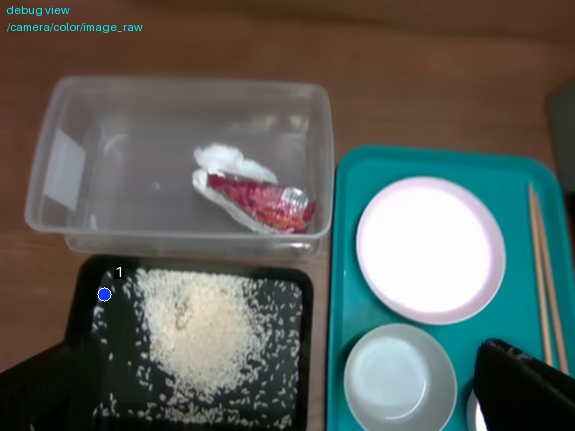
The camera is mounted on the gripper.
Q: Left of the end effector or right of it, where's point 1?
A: left
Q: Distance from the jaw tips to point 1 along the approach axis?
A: 31.1 cm
